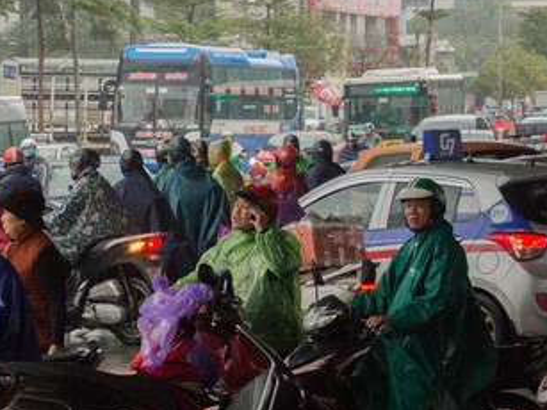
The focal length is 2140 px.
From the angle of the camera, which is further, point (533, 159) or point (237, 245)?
point (533, 159)

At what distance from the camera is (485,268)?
605 inches

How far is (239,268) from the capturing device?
10.2m

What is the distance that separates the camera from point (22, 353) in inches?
371

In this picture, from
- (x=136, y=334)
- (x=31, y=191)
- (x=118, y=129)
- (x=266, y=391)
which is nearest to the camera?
(x=266, y=391)

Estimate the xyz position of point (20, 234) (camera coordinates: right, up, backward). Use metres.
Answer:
(-1.40, -0.16, -11.88)

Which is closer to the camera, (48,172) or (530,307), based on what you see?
(530,307)

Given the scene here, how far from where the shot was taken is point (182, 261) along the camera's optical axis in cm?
1779

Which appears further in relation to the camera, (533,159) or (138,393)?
(533,159)

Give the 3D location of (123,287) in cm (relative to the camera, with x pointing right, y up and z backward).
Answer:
(-123, -68, -1760)

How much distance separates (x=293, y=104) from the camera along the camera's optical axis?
58047 millimetres

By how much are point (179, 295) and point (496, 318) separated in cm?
644

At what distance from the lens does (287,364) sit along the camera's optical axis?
9.42 m

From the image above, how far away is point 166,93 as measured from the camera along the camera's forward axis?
167 ft

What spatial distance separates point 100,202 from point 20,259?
5496 mm

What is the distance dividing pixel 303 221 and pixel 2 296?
9.11ft

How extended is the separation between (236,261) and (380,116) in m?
52.6

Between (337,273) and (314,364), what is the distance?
2.66 m

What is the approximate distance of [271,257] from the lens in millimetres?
10109

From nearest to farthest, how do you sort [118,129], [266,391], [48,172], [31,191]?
1. [266,391]
2. [31,191]
3. [48,172]
4. [118,129]

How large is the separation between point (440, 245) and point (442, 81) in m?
55.5

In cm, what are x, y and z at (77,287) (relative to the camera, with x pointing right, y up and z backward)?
(-157, -67, -1717)

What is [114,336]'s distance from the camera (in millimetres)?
17930
